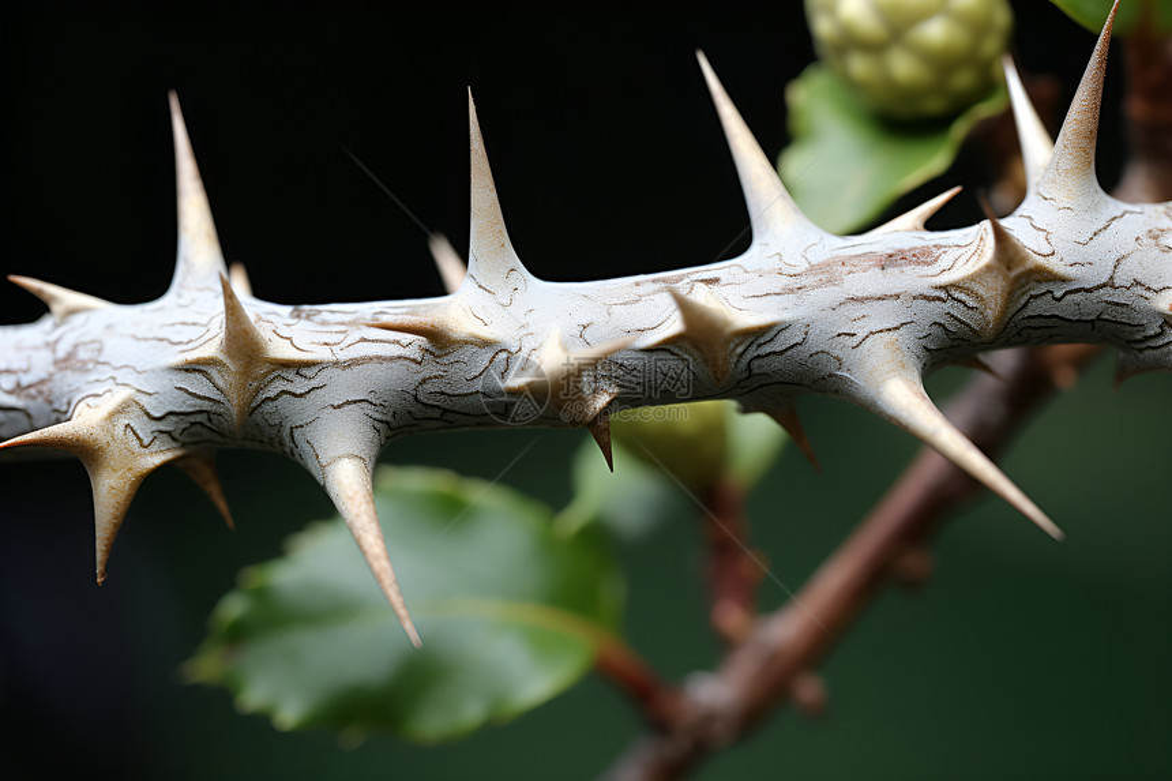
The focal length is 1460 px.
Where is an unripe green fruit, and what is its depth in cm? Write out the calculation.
Location: (679, 440)
Edge pixels: (611, 423), (727, 453)
Apparent size = √((727 − 611)² + (453 − 423)²) = 120 px
Physical size ≈ 1.2 cm
Distance from the camera = focal length × physical size ÷ apparent size = 1460 × 1.2 ÷ 120 = 14.6 cm
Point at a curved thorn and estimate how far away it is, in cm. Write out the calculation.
Location: (192, 214)
Edge pixels: (173, 92), (202, 286)
Apparent size = √((202 − 173)² + (286 − 92)²) = 196 px
Physical size ≈ 1.3 cm
Distance from the camera = focal length × physical size ÷ apparent size = 1460 × 1.3 ÷ 196 = 9.7 cm
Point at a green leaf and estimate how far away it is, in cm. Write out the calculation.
Location: (455, 599)
Edge pixels: (186, 668), (619, 578)
Apparent size = √((619 − 186)² + (668 − 578)²) = 442 px
Physical size ≈ 4.5 cm
Distance from the camera = focal length × physical size ÷ apparent size = 1460 × 4.5 ÷ 442 = 14.9 cm
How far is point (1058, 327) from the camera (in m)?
0.086
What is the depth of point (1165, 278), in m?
0.084
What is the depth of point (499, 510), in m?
0.153
